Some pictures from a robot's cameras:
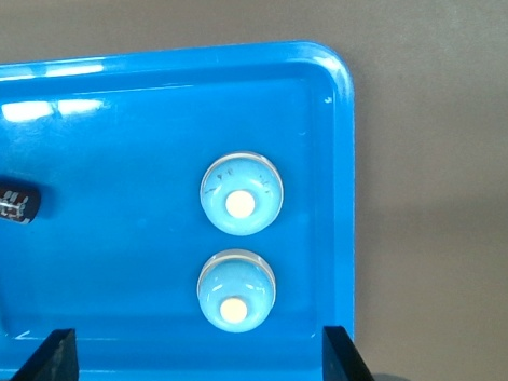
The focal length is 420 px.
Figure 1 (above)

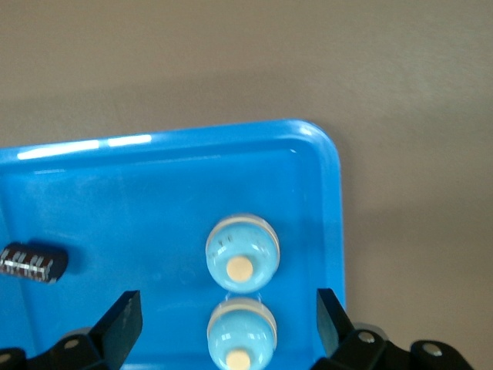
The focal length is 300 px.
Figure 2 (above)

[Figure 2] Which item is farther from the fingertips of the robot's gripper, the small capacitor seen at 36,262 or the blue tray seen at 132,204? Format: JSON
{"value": "small capacitor"}
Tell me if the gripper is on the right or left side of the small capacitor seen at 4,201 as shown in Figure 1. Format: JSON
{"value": "right"}
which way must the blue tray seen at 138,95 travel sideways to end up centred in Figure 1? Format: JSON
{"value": "right"}
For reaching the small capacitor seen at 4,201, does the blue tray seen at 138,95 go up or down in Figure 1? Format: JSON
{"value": "down"}
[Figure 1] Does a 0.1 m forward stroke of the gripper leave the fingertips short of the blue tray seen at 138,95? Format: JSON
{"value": true}
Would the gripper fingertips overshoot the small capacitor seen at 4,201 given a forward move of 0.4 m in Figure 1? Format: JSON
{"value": true}
